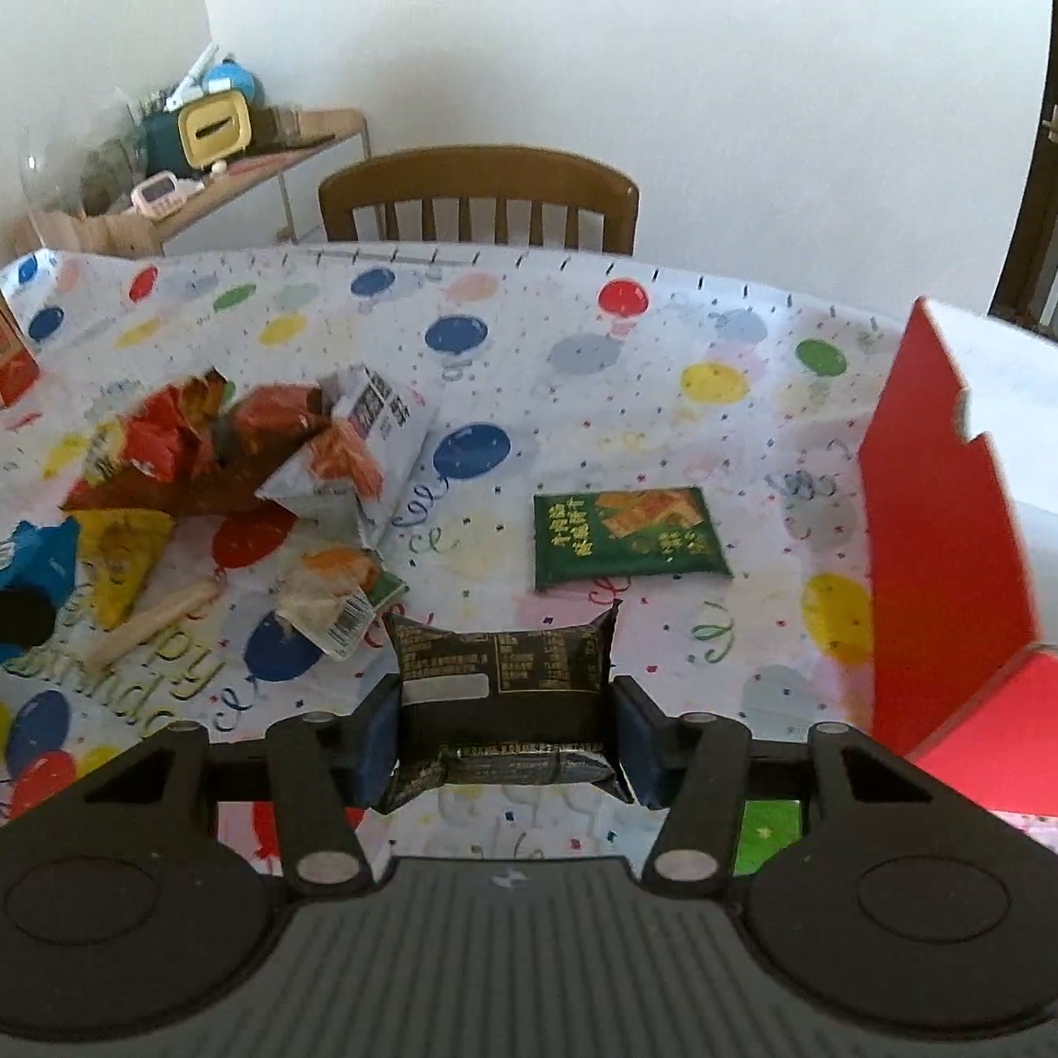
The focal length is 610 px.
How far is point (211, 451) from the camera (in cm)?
26.0
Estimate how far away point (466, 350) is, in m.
0.389
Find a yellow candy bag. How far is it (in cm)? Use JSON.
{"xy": [120, 558], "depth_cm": 26.0}
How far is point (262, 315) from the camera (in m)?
0.454
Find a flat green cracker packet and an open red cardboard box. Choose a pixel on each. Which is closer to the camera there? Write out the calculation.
Flat green cracker packet: pixel (629, 538), depth ~ 26.2 cm
Open red cardboard box: pixel (938, 538), depth ~ 18.5 cm
Compare the depths: 18.5 < 26.2
Answer: open red cardboard box
